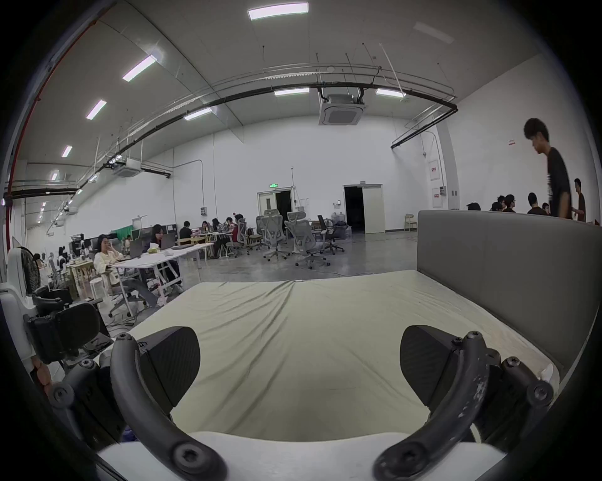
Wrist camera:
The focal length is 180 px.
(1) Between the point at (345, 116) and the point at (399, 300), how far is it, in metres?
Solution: 4.13 metres
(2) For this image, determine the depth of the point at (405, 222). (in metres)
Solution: 6.11 metres
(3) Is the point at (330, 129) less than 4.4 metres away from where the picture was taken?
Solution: no
